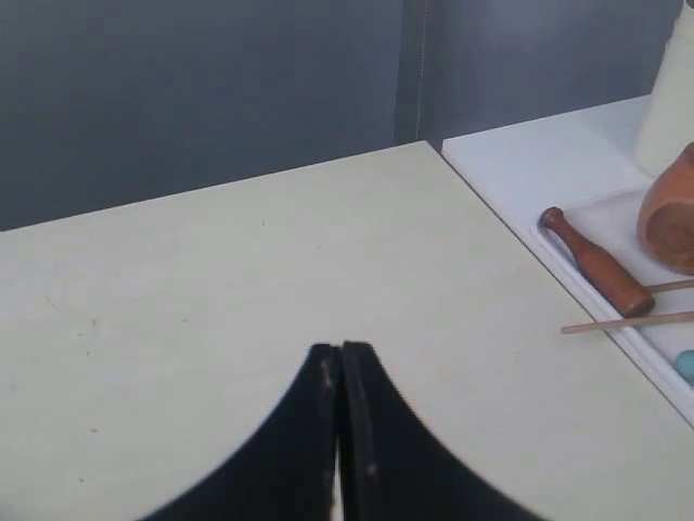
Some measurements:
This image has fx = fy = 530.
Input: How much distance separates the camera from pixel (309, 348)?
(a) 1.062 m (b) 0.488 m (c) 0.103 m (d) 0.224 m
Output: b
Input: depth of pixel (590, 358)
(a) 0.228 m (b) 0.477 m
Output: b
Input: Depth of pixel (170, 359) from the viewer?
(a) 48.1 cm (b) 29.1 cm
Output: a
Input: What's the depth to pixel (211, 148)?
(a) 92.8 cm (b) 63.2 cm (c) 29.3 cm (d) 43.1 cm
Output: a
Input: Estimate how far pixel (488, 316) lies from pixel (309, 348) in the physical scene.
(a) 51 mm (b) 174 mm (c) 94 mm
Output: b
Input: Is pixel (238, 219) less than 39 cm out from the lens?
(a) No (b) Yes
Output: a
